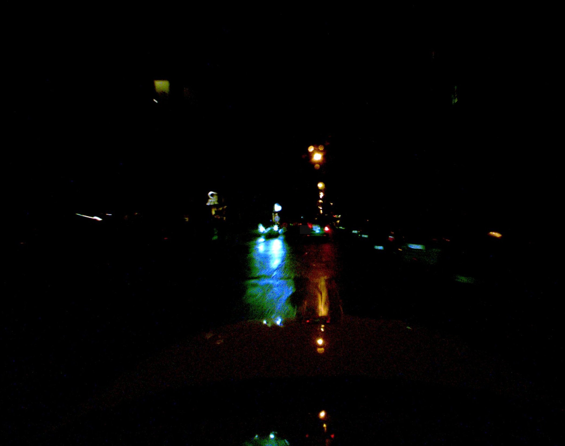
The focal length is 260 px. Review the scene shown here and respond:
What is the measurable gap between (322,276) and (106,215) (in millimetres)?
15617

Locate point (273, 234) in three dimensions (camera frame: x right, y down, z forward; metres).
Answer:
(-0.86, 1.14, 26.08)

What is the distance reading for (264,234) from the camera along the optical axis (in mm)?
25964

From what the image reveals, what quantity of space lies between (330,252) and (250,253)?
373 cm

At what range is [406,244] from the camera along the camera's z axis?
691 cm

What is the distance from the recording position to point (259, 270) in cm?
836

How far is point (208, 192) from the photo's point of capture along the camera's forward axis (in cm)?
1936

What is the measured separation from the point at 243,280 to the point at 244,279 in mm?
111

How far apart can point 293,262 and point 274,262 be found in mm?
690

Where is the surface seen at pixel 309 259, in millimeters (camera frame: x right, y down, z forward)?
(1063, 1451, 10398)

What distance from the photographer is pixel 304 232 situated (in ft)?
63.3

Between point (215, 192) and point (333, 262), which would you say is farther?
point (215, 192)

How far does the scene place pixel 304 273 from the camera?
7816 millimetres

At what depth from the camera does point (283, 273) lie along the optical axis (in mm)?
7984

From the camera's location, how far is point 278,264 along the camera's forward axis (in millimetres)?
9324

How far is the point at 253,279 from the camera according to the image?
24.3 feet

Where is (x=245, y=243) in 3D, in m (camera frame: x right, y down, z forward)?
(-2.41, 1.36, 17.84)

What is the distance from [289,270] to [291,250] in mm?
5267

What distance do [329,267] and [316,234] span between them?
10279 millimetres
